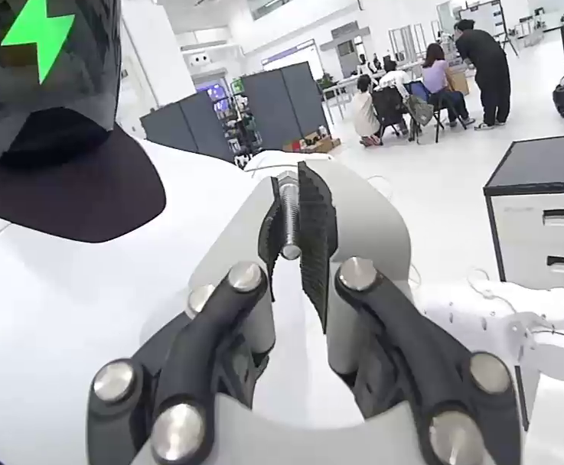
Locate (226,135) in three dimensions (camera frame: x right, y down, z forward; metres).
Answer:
(-0.693, -1.138, 4.317)

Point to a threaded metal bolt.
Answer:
[289,220]

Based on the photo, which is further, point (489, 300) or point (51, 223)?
point (489, 300)

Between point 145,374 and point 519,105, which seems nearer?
point 145,374

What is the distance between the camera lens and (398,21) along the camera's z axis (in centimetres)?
625.7

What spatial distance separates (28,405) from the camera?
0.762 feet

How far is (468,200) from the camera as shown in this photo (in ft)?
8.94

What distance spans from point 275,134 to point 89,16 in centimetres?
413.7

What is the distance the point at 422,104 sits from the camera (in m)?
4.37

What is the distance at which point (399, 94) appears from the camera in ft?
14.62

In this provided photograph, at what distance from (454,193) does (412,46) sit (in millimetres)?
4582

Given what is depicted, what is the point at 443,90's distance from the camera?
13.763ft

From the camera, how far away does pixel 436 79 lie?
4.17m

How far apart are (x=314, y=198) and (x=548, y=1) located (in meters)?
7.22

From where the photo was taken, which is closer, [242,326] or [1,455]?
[242,326]

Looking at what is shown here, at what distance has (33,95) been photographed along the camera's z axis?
25.7cm

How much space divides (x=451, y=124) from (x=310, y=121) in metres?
1.87

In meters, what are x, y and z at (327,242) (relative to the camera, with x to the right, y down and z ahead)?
(0.012, 0.003, 0.104)
